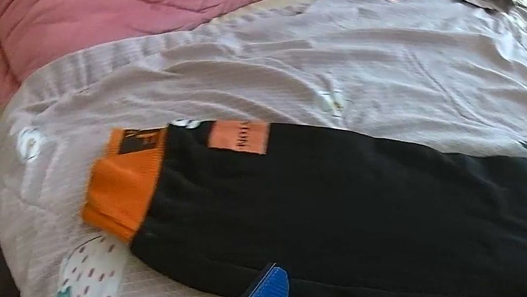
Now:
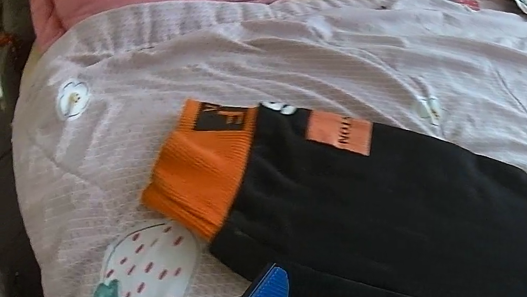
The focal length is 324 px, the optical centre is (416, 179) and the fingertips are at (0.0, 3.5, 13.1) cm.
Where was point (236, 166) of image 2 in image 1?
[150, 179]
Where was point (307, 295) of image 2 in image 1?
[210, 284]
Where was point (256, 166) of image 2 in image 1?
[167, 177]
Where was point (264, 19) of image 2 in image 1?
[183, 45]
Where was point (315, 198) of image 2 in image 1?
[213, 198]
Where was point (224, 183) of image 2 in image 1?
[139, 195]
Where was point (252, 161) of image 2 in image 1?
[163, 173]
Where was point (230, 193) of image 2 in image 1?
[144, 202]
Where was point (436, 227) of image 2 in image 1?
[326, 212]
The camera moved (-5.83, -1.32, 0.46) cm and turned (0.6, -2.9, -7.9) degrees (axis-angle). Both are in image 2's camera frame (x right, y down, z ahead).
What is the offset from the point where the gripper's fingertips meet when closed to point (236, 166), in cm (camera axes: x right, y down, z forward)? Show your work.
Same point in image 1: (150, 179)
Lens distortion: too large to triangulate
Depth by eye: about 15.0 cm
Right of the camera: about -9.4 cm
Down from the camera: about -0.7 cm
From the fingertips = (right, down, depth) - fingertips = (-9.4, -0.7, 15.0) - (0.0, 3.5, 13.1) = (-9.4, -4.2, 1.9) cm
Between the fingers? no
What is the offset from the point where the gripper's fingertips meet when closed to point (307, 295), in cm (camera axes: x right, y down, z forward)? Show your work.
Same point in image 1: (210, 284)
Lens distortion: too large to triangulate
Depth by eye: about 13.7 cm
Right of the camera: about -5.0 cm
Down from the camera: about 5.3 cm
From the fingertips = (right, down, depth) - fingertips = (-5.0, 5.3, 13.7) - (0.0, 3.5, 13.1) = (-5.0, 1.8, 0.6) cm
Between the fingers? no
